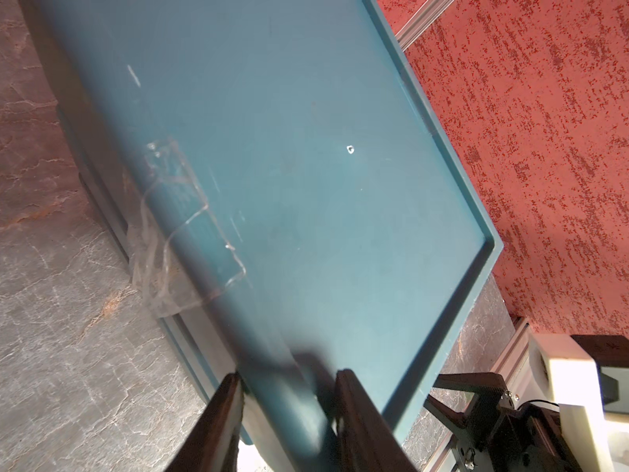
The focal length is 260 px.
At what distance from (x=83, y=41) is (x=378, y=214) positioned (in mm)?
129

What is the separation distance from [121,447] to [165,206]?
0.261m

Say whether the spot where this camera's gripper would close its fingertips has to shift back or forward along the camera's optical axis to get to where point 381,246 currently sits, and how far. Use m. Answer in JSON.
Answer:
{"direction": "forward", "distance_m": 0.042}

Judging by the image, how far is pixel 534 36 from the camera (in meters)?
0.564

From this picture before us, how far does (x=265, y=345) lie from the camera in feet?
0.252

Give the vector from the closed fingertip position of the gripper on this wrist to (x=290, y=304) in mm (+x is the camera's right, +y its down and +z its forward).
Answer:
(0, -26, 3)

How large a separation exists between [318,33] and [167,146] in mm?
119

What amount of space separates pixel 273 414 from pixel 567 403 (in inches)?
7.73

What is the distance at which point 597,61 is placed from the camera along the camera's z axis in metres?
0.522

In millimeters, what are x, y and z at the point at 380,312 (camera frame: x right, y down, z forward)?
(30, 33, 126)

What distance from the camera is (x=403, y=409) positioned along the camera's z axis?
114 millimetres

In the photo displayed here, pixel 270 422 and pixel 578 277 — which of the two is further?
pixel 578 277

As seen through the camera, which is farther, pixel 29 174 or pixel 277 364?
pixel 29 174

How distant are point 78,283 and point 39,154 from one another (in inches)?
4.79

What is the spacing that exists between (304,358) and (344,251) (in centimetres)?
4.6

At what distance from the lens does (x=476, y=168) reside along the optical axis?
2.272ft

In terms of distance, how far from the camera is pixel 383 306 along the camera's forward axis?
0.419 feet

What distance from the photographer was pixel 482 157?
0.678m

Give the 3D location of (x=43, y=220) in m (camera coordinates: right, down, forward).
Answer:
(-0.247, -0.014, 0.217)

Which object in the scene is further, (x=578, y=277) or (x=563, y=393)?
(x=578, y=277)

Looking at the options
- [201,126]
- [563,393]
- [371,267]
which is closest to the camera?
[201,126]

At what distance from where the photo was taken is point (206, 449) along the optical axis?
6.0 centimetres

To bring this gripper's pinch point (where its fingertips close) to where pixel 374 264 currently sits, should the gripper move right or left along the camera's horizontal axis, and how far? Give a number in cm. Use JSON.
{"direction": "right", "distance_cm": 3.7}

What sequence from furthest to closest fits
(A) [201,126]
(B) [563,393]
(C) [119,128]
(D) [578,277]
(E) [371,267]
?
(D) [578,277] → (B) [563,393] → (E) [371,267] → (A) [201,126] → (C) [119,128]

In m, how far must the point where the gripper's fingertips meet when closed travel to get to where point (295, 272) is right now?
0.037

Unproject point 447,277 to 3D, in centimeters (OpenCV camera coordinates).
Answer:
(7.8, 2.3, 16.5)

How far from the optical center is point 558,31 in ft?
1.775
